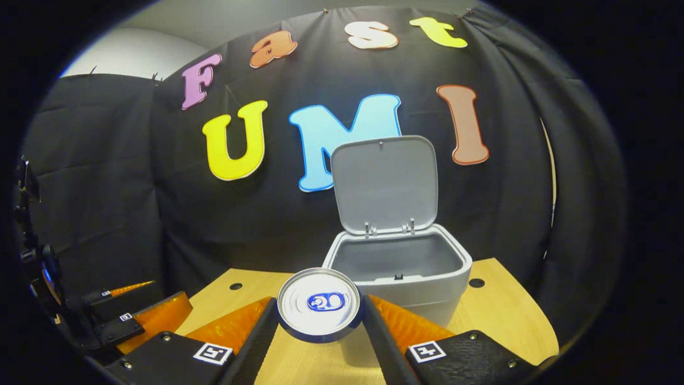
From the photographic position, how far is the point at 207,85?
2.064 feet

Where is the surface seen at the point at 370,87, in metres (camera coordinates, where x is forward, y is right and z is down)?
(0.545, 0.093, -0.364)

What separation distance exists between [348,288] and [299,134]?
556mm

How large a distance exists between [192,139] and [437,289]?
927mm

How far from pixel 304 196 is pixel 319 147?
0.176m

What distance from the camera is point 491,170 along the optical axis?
54.0 cm

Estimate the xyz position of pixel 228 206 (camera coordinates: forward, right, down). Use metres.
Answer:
(0.671, -0.415, 0.050)

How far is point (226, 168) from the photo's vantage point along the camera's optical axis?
0.638 meters

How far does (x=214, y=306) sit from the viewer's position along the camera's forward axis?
1.480ft

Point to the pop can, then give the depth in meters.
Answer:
(320, 304), 0.121 meters

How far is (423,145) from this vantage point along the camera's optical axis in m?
0.334

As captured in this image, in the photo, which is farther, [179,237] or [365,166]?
[179,237]

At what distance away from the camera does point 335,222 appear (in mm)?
622

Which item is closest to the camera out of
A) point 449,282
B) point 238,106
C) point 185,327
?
point 449,282

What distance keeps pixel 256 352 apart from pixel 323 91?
0.677 metres

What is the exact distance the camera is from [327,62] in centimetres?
55.8

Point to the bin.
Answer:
[397, 273]

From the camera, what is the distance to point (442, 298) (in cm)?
19.3

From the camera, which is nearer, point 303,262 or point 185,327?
point 185,327
